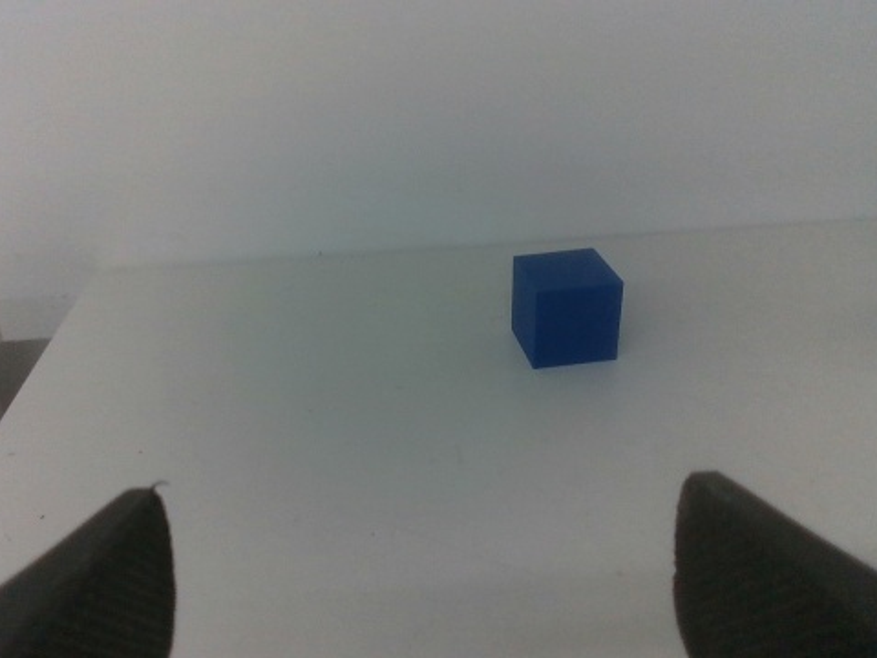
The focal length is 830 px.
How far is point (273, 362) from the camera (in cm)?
49.4
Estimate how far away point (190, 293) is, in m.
0.58
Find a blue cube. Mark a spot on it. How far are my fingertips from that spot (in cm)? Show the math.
Where the fingertips would meet: pixel (423, 545), depth ≈ 11.9 cm
Blue cube: pixel (569, 289), depth ≈ 45.0 cm
Forward = object depth - fingertip depth = 45.0 - 11.9 = 33.1 cm
Right of the fingertips ≈ 9.0 cm
Down from the fingertips ≈ -5.3 cm
Straight-line distance = √(forward² + right² + down²) = √(33.1² + 9.0² + (-5.3)²) = 34.7 cm
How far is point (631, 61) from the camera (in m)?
0.57
